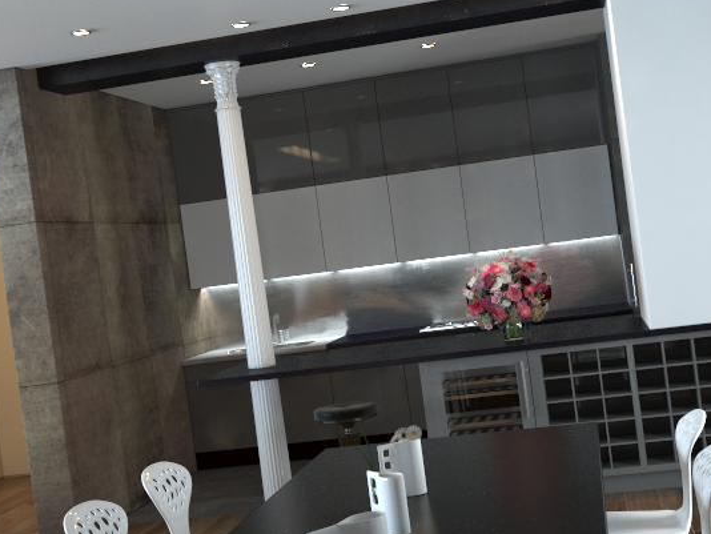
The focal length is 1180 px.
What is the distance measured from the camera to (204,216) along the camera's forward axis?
9.93 metres

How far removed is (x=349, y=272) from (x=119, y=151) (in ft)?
7.58

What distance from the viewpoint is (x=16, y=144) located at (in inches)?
289

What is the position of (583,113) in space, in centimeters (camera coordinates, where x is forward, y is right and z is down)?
(933, 180, -121)

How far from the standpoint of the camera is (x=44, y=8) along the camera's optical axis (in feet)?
19.5

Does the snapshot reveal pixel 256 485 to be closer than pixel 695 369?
No

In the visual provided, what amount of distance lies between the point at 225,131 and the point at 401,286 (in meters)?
2.95

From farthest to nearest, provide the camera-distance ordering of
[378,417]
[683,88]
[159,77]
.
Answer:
[378,417] > [159,77] > [683,88]

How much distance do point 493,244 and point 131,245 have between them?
2860mm

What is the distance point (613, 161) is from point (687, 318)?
267 centimetres

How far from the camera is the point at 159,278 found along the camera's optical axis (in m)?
9.31

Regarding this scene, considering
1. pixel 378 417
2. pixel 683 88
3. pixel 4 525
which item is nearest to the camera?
pixel 683 88

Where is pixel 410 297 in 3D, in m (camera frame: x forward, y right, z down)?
(10.00, 0.47, 0.26)

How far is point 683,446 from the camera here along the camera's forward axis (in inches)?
165

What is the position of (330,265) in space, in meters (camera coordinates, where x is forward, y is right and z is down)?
(9.75, -0.20, -0.01)

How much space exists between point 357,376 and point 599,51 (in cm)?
312

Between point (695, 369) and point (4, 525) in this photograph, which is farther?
point (4, 525)

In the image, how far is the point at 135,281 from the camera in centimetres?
881

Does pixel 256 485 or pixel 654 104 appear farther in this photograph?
pixel 256 485

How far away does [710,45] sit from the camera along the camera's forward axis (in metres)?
6.57

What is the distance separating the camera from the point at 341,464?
189 inches

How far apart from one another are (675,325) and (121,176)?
4.28 m

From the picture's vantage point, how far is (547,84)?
937 cm
